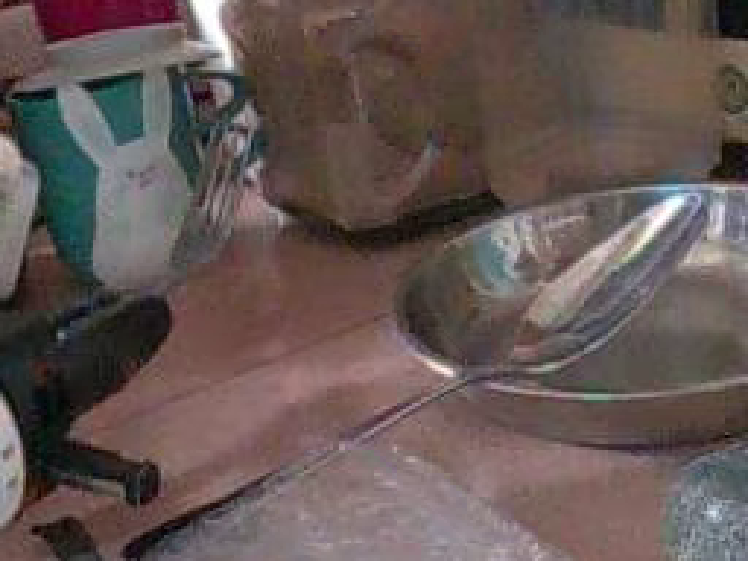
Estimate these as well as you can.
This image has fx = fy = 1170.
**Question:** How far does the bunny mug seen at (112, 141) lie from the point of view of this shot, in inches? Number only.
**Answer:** 20.0

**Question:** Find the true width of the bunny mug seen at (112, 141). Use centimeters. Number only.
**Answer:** 8.6

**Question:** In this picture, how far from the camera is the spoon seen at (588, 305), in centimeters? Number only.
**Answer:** 33.4

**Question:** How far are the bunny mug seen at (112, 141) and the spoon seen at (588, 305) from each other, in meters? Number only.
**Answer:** 0.249

